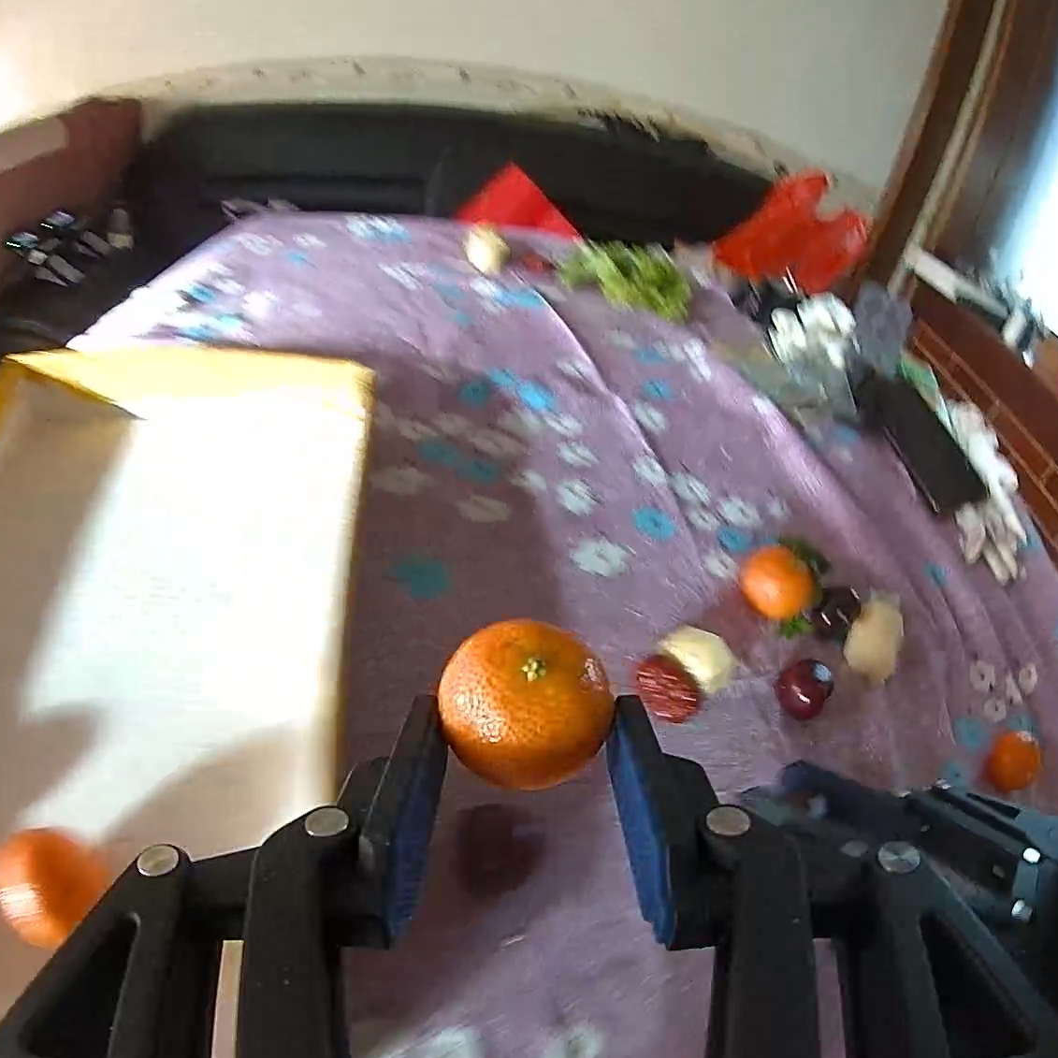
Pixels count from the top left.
> Does the held orange at [528, 705] fit in 0.01 m of space side to side?
No
> Quick one: depth of the purple flowered cloth at [532, 457], in m?
0.318 m
> Looking at this photo, is the yellow-sided box at [93, 588] or the held orange at [528, 705] farther from where the picture was taken?
The yellow-sided box
> Calculate the distance from the purple flowered cloth at [532, 457] to the held orange at [528, 705]. (Unit: m)
0.232 m
